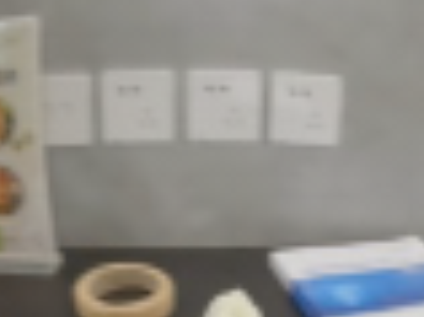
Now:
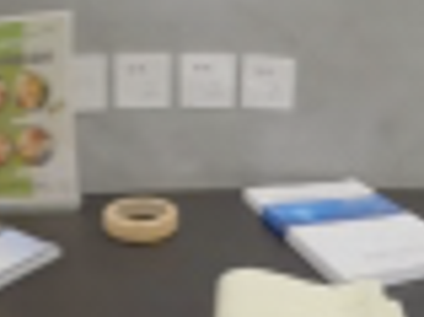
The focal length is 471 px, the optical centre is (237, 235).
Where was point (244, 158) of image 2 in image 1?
[273, 207]
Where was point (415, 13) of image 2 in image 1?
out of view
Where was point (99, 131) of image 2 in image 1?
[83, 170]
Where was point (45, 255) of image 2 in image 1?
out of view
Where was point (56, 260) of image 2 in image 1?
out of view
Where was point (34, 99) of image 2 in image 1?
out of view
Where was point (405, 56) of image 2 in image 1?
out of view
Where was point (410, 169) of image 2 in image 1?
out of view
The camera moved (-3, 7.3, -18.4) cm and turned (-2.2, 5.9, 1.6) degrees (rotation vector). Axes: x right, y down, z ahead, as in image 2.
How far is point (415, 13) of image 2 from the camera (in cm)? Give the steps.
In image 1: out of view, so can't triangulate
Depth by eye ≈ 74.5 cm
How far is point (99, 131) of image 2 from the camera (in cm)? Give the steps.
In image 1: (83, 170)
Lens distortion: too large to triangulate
Depth by eye ≈ 73.3 cm
